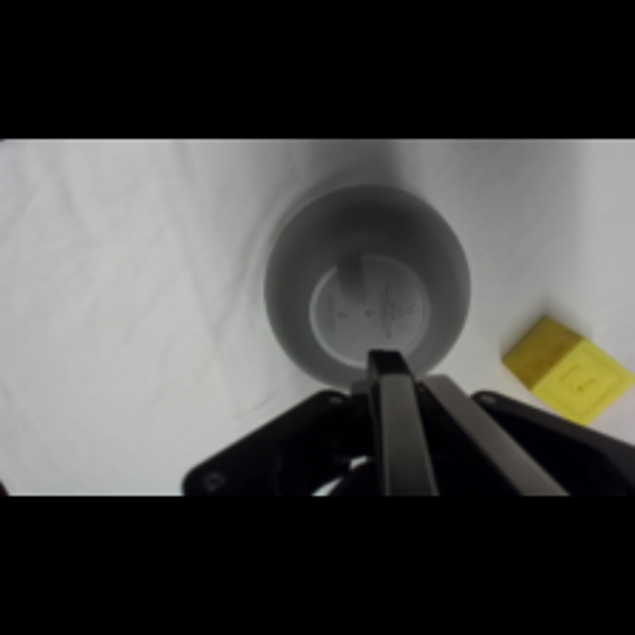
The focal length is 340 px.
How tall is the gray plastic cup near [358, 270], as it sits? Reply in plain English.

It's 6.1 centimeters tall.

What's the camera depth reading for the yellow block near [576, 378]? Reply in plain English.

About 26.1 centimeters from the camera.

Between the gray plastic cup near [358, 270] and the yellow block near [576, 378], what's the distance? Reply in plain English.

Roughly 18.8 centimeters.

